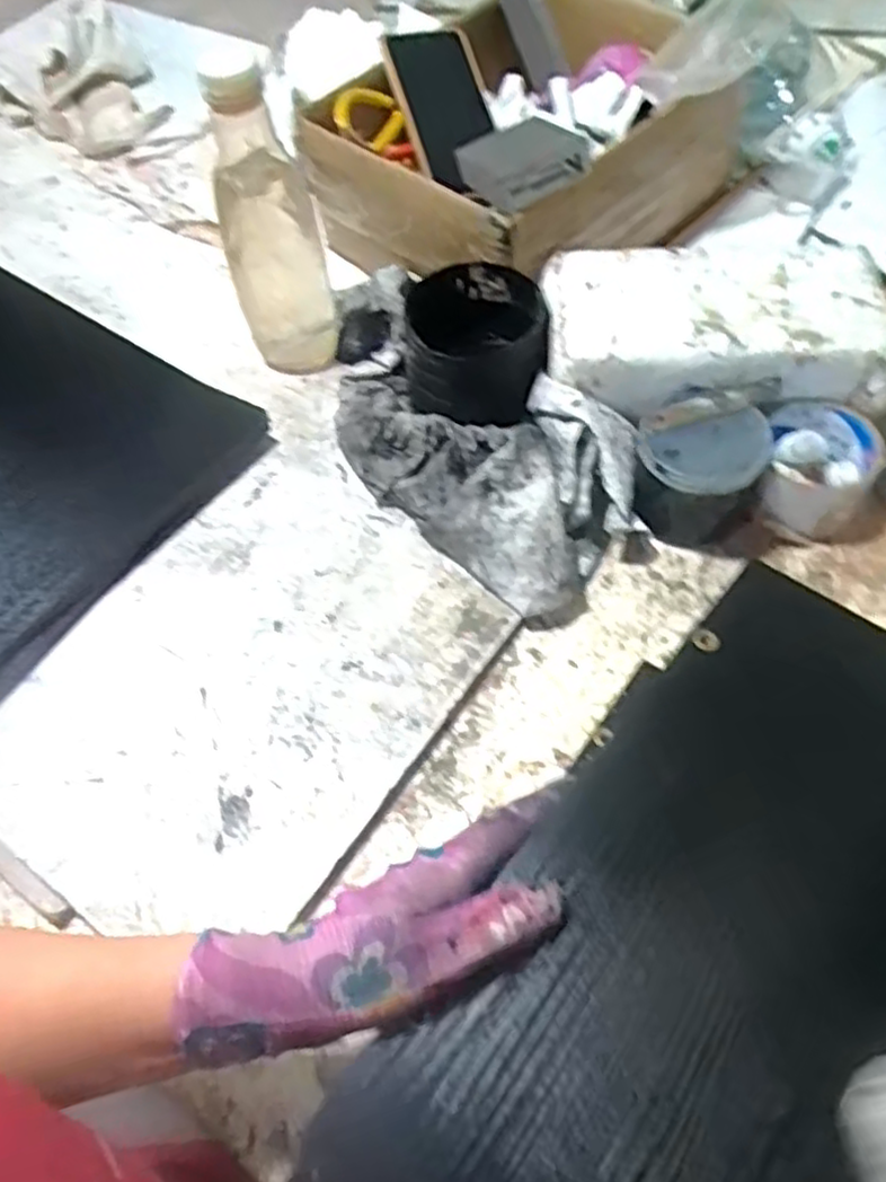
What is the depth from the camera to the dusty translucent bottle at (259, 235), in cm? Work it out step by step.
Edge pixels: (236, 60), (299, 374)
True span parallel to the image plane ≈ 24.1 cm
Span in pixels = √((299 − 236)² + (374 − 60)²) = 320 px
Focal length ≈ 790 px
Distance = focal length × true span ÷ span in pixels = 790 × 24.1 ÷ 320 = 59.5 cm
